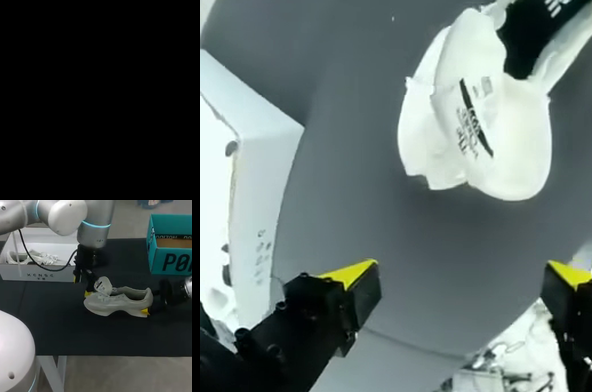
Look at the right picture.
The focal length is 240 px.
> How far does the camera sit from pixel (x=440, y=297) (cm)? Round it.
Around 30 centimeters.
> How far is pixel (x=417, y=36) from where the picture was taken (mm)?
Somewhere near 198 millimeters.
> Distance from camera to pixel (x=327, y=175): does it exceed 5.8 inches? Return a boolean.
True
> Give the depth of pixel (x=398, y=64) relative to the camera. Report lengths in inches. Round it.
Depth: 8 inches.
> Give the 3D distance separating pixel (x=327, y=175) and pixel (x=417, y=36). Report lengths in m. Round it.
Looks like 0.18 meters.
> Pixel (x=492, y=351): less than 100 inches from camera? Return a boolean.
True
